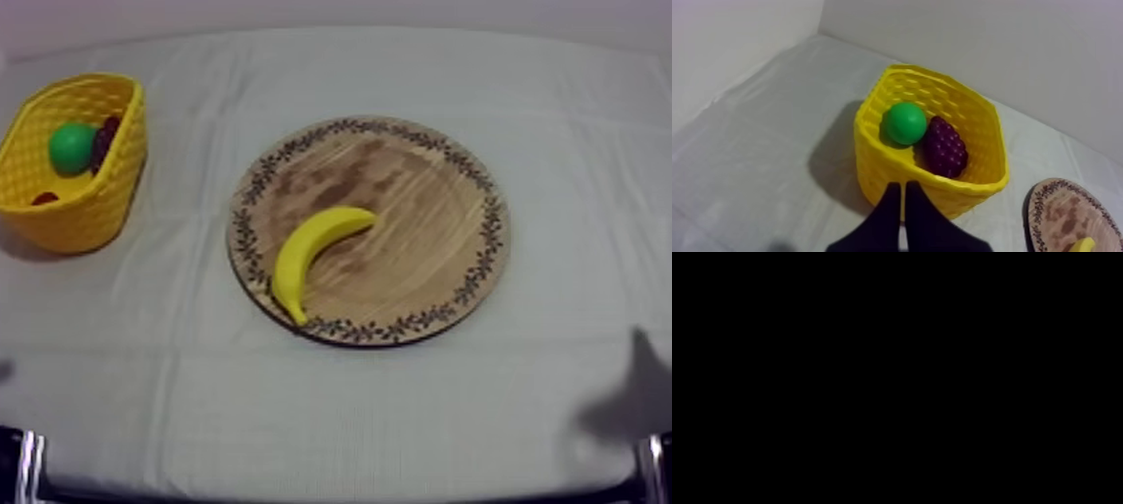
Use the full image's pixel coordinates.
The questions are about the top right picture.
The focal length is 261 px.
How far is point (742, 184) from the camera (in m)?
0.278
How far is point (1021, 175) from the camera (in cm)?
42.6
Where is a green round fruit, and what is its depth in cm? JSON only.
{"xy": [904, 122], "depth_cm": 37.7}
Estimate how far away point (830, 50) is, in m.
0.623
